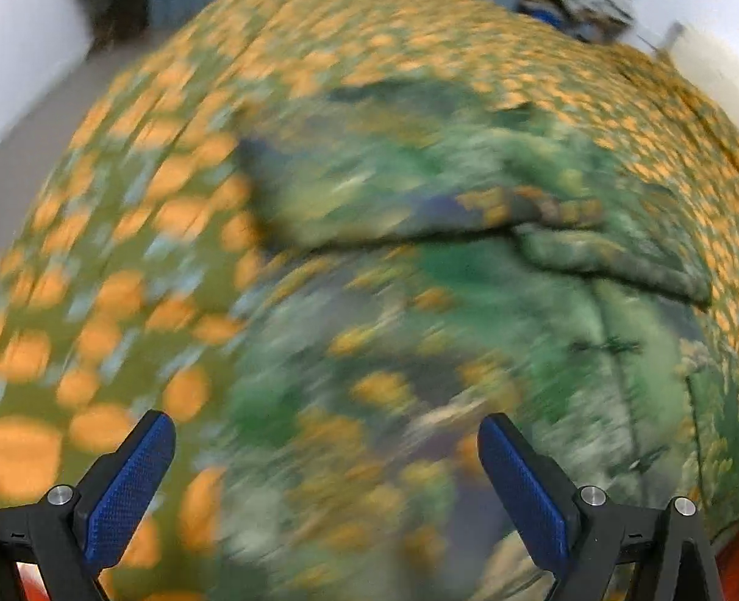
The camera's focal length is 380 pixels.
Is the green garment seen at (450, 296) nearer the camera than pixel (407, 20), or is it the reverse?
The green garment seen at (450, 296) sits closer.
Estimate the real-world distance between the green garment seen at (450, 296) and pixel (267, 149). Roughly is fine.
Around 189 millimetres, point to point.
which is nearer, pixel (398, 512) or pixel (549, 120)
It looks like pixel (398, 512) is nearer.
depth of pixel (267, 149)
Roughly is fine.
I'd say 287 millimetres.
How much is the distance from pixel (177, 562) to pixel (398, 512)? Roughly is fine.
About 101 millimetres, straight-line.
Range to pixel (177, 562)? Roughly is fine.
Its depth is about 118 millimetres.
